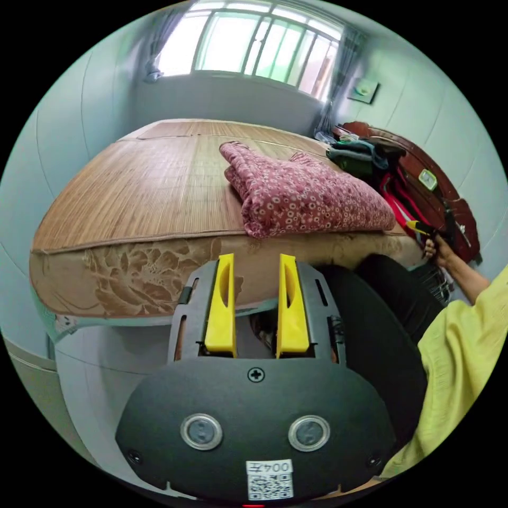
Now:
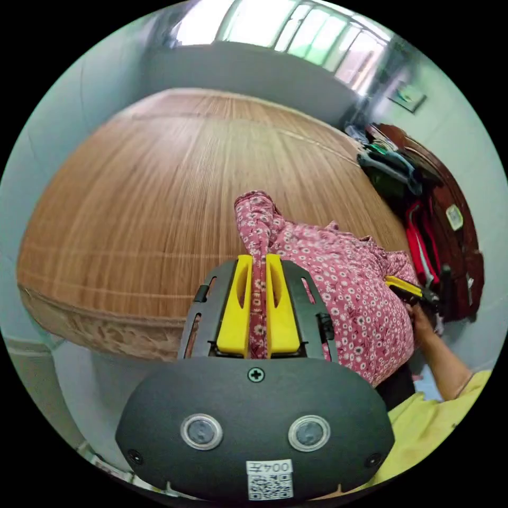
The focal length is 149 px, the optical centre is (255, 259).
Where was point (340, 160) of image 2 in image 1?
[311, 156]
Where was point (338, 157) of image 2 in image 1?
[309, 154]
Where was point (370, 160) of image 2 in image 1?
[336, 151]
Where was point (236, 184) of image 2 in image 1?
hidden
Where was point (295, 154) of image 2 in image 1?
[271, 154]
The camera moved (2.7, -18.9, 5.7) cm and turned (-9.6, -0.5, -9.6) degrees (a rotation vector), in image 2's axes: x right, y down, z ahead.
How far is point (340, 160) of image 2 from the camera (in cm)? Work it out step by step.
In image 1: (311, 156)
Lens distortion: too large to triangulate
Depth by eye ≈ 60.7 cm
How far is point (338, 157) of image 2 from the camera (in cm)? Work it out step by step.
In image 1: (309, 154)
Lens distortion: too large to triangulate
Depth by eye ≈ 61.4 cm
